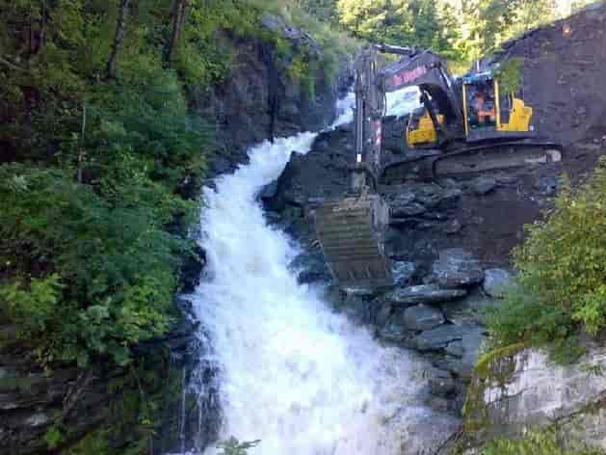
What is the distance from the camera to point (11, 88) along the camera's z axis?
1007 cm

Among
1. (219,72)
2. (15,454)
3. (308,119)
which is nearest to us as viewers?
(15,454)

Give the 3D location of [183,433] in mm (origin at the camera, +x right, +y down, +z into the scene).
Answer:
(-1491, 2636, 8239)

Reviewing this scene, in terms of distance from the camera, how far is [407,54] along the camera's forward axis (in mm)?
11782

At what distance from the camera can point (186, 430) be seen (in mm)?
8254

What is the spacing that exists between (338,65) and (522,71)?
6.05 meters

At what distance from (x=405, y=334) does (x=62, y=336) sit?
4.42 meters

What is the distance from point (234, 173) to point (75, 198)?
6530mm

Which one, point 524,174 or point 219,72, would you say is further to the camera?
point 219,72

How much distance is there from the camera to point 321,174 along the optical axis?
13963mm

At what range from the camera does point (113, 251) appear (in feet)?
27.5

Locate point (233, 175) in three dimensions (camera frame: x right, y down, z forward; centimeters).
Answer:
(-149, -114, 1450)

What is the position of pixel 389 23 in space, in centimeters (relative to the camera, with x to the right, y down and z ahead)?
(419, -969, 2984)

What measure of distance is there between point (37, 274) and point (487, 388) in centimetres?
577

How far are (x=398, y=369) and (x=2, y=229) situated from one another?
528 cm

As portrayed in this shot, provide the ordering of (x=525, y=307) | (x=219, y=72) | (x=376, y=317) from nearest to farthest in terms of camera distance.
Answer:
1. (x=525, y=307)
2. (x=376, y=317)
3. (x=219, y=72)

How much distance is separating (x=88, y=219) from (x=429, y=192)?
248 inches

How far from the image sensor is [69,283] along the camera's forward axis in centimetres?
830

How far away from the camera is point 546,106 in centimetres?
1611

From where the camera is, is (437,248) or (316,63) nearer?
(437,248)

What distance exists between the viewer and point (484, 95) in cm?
1286

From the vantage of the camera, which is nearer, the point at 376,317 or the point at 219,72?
the point at 376,317

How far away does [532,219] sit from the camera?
10.5m
